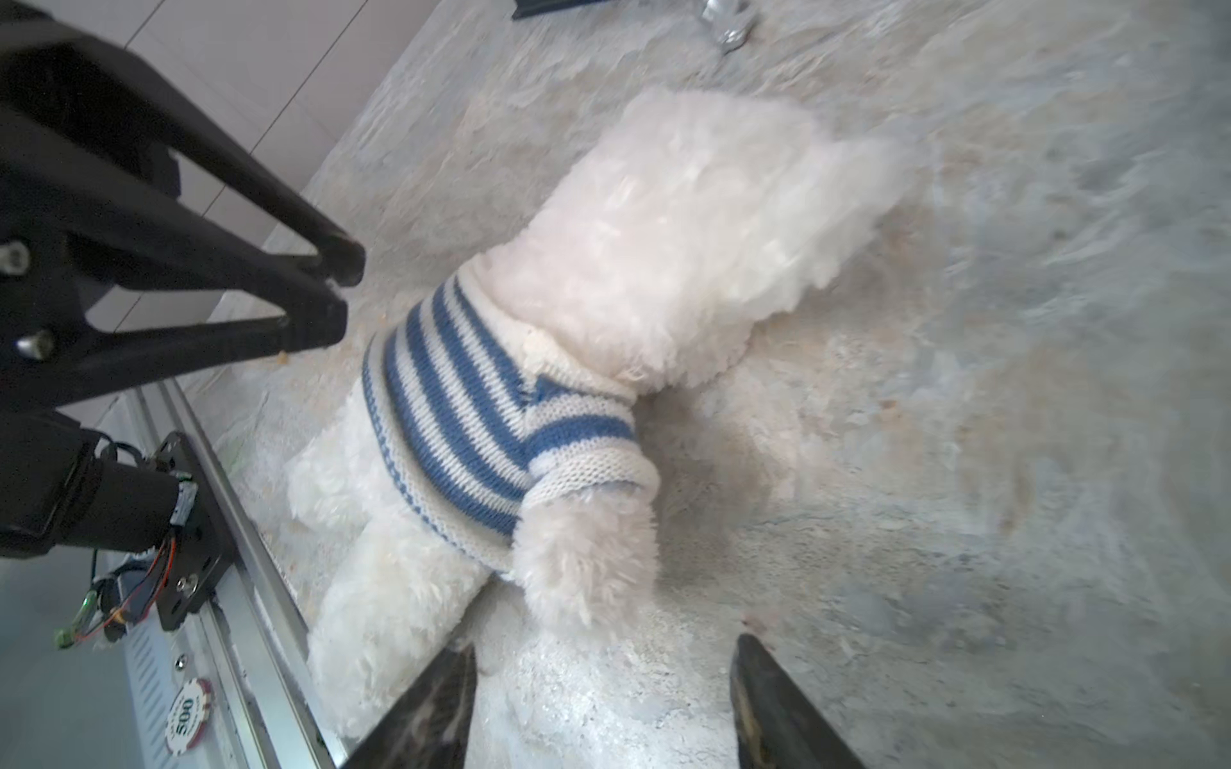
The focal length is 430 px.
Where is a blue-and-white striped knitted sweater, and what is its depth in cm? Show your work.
Pixel: (502, 428)
Edges: (408, 504), (579, 364)
Apparent span = √((579 − 408)² + (504 − 364)²) = 221 px
True span ≈ 7.6 cm
Distance from the camera = focal length × true span ÷ apparent span = 430 × 7.6 ÷ 221 = 14.8 cm
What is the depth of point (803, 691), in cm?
16.0
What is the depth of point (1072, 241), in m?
0.176
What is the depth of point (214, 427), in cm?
42.3
